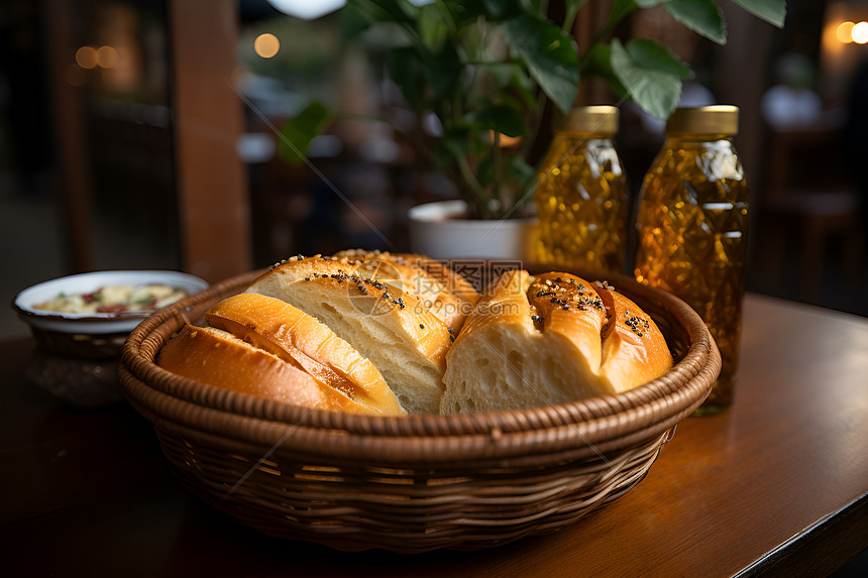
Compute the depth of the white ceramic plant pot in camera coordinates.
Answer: roughly 64 cm
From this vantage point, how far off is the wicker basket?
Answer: roughly 32 cm
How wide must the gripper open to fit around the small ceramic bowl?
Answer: roughly 10 cm
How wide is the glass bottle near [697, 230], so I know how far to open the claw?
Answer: roughly 7 cm
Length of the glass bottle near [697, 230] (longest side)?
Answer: roughly 20 cm
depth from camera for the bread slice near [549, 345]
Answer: roughly 41 cm
